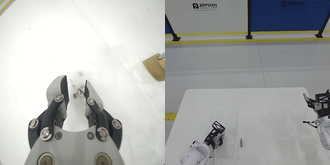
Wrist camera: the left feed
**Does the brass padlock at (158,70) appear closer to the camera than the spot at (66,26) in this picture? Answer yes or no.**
yes

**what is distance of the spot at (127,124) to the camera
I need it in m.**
0.13 m

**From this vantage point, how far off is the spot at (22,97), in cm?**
16 cm

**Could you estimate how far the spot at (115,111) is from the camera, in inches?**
5 in

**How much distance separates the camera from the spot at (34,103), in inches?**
6 in

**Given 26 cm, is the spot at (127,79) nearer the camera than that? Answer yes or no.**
yes

